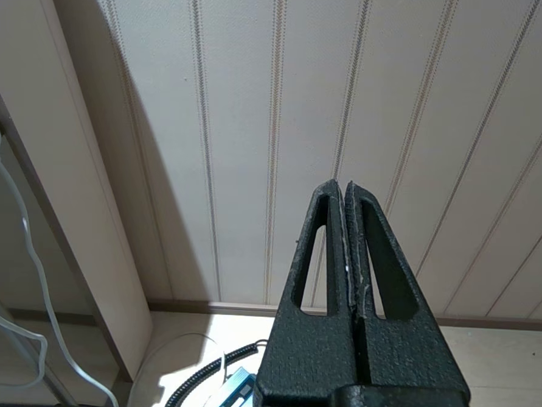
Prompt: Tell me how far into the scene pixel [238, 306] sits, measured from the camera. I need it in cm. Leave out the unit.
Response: 106.9

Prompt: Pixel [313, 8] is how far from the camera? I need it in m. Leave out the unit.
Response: 0.563

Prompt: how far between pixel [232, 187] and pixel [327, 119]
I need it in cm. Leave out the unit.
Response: 24.0

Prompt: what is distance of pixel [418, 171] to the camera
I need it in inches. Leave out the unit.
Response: 28.3

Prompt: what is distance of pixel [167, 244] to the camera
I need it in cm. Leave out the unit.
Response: 92.6

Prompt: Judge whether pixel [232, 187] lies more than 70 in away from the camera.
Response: No

